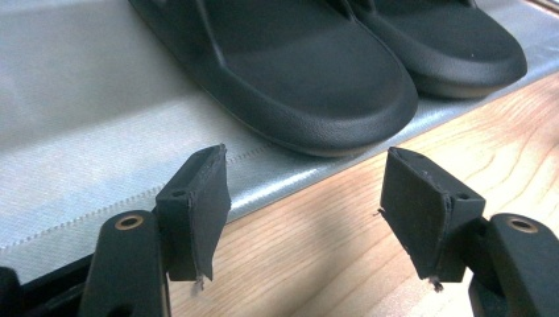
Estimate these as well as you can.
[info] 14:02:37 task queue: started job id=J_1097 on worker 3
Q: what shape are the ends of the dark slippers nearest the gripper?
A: they're rounded, with smooth curved edges.
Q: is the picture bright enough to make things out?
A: yes, it's well lit and things are easy to make out.
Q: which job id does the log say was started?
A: the log says job J_1097 was started.
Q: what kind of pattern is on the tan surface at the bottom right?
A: woodgrain
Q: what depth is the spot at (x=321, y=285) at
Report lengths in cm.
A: 10.8
